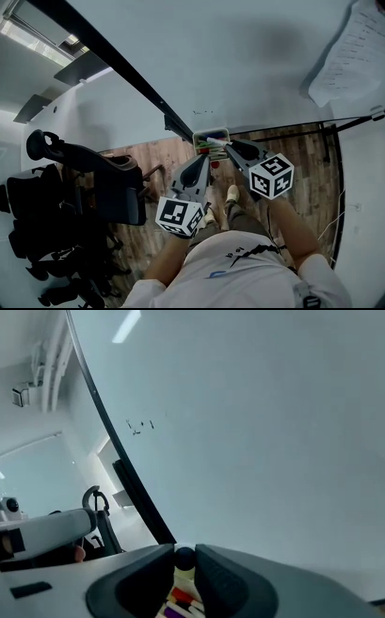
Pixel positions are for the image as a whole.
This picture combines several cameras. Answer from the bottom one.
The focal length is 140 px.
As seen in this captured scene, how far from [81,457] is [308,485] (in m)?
2.698

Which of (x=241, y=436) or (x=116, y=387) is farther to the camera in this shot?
(x=116, y=387)

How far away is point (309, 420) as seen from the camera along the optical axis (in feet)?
0.267

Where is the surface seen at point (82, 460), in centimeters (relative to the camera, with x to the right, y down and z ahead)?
(-181.5, -9.3, 197.5)

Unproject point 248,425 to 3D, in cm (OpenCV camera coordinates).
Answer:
(4.3, -3.0, 10.5)

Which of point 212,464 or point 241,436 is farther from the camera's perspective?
point 212,464

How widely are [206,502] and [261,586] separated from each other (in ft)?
0.363

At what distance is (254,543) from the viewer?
0.455ft

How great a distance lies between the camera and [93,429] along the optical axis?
67.94 inches

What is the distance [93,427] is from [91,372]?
6.515 ft

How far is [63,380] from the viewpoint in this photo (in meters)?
1.741

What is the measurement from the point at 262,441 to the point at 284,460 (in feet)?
0.074

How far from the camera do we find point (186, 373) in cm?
11.3

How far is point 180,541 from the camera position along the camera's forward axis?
0.211 meters

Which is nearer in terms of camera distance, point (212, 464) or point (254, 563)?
point (254, 563)

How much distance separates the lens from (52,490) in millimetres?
1542

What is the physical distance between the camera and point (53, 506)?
4.914 feet
